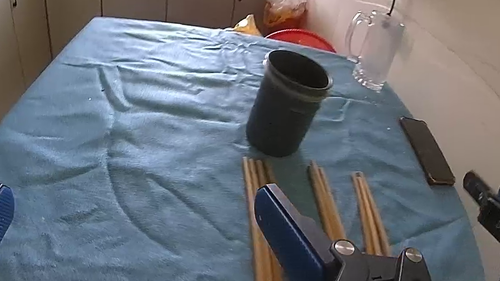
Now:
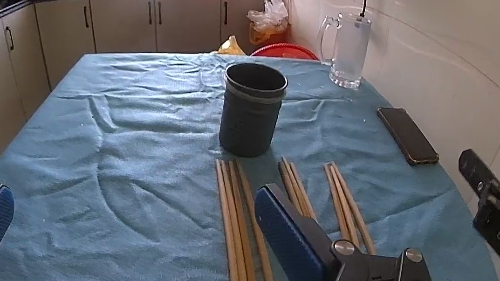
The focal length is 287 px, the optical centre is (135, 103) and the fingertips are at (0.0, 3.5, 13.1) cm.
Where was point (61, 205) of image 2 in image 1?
[64, 200]
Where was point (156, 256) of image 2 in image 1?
[176, 272]
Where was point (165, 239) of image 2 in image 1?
[186, 251]
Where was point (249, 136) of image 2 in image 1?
[284, 135]
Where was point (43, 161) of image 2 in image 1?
[44, 140]
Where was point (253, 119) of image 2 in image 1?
[292, 117]
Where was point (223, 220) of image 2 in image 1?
[251, 232]
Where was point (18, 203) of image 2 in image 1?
[17, 200]
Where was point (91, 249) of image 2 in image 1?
[99, 259]
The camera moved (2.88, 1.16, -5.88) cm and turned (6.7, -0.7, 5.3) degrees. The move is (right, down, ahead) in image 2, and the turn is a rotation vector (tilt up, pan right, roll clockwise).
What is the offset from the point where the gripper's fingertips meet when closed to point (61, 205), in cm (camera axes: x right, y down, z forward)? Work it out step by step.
In image 1: (64, 200)
Lens distortion: small
With the camera's turn undone = (64, 200) rotated by (-6.7, 0.7, -5.3) degrees = (76, 245)
Disparity in y = 245 - 205 = 40 px
Pixels from centre = 245 - 103 = 142 px
Depth = (focal length * move down - pixels from centre * move ahead) / disparity = (287 * 1.16 - 142 * (-5.88)) / 40 = (332.92 - (-834.96)) / 40 = 1167.88 / 40 = 29.2 cm
Right of the camera ≈ -8.0 cm
Down from the camera ≈ 11.2 cm
From the fingertips = (right, down, depth) - fingertips = (-8.0, 11.2, 29.2) - (0.0, 3.5, 13.1) = (-8.0, 7.7, 16.1) cm
Between the fingers? no
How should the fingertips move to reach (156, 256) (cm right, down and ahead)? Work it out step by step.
In image 1: (176, 272)
Lens distortion: too large to triangulate
Depth ≈ 24.0 cm
Right of the camera ≈ 2.0 cm
Down from the camera ≈ 14.2 cm
From the fingertips = (right, down, depth) - fingertips = (2.0, 14.2, 24.0) - (0.0, 3.5, 13.1) = (2.0, 10.7, 10.9) cm
Between the fingers? no
